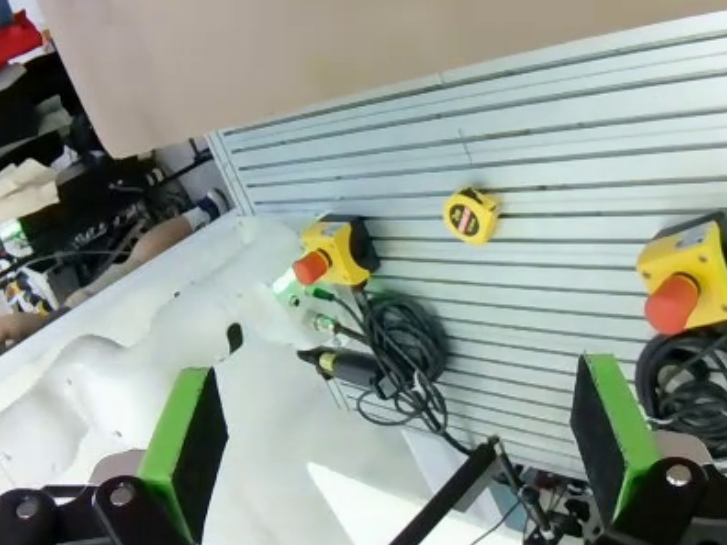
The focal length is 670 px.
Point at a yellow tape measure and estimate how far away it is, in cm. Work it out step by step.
Position in the image: (470, 213)
Opposite edges: (446, 203), (494, 227)
Span in pixels = √((494 - 446)² + (227 - 203)²) = 54 px
True span ≈ 6.0 cm
Distance from the camera = focal length · true span / span in pixels = 670 · 6.0 / 54 = 74.4 cm
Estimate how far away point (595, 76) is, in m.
0.55
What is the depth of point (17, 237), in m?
2.58
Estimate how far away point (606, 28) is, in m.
0.38
